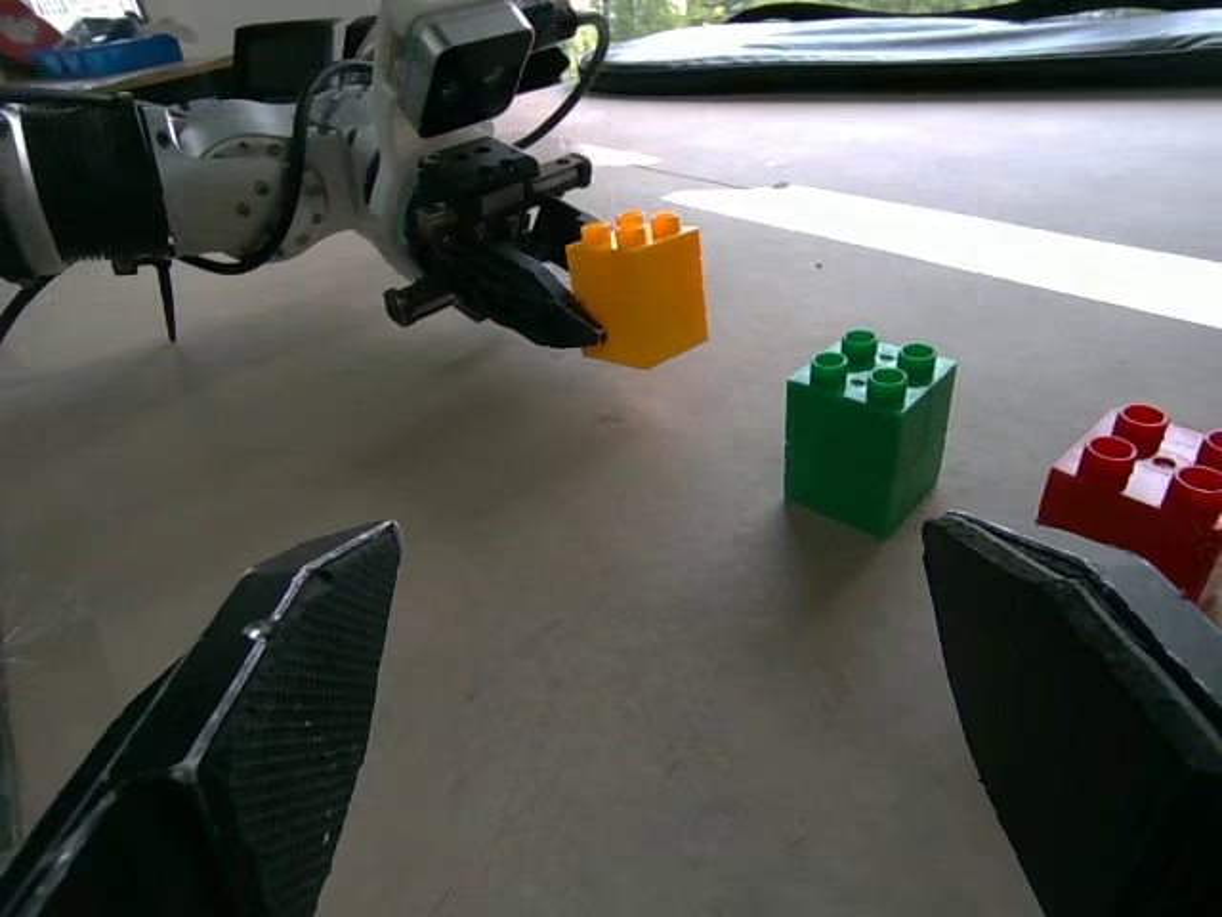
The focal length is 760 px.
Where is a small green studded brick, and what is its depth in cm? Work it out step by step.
Pixel: (867, 409)
Endpoints: (841, 521), (884, 343)
Span in the image = √((884 - 841)² + (521 - 343)²) = 183 px
Actual span ≈ 4.9 cm
Distance from the camera = focal length × actual span / span in the image = 760 × 4.9 / 183 = 20.3 cm
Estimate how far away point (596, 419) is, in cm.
26.1
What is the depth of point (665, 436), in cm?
24.6
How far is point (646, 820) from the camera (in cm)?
14.3
